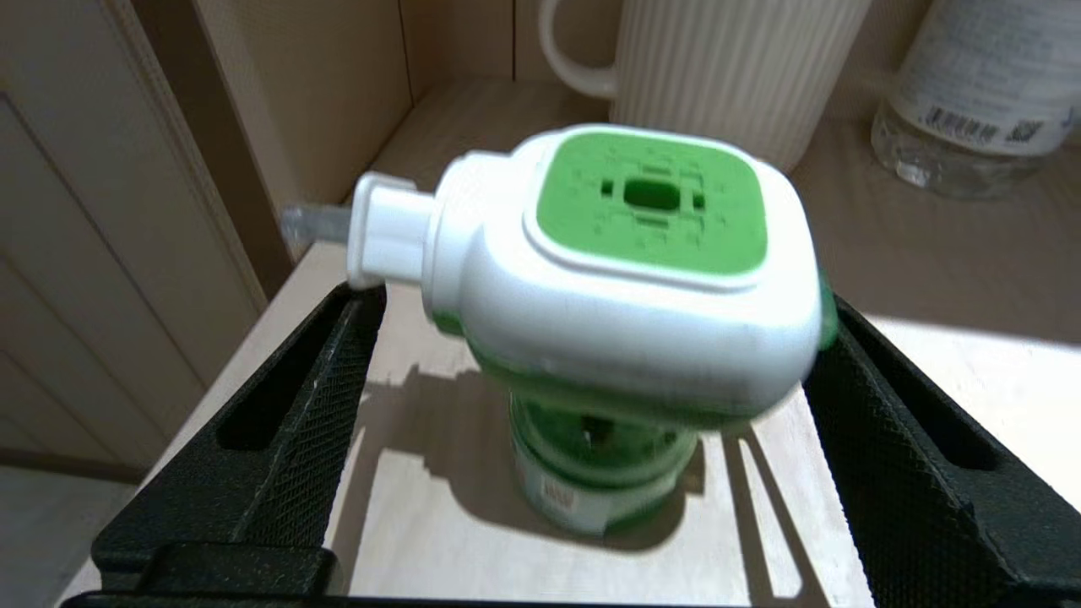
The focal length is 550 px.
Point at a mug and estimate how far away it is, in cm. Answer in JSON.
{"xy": [722, 74], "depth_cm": 19.9}
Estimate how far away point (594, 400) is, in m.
0.08
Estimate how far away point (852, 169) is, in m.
0.26
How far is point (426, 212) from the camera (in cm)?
8.9
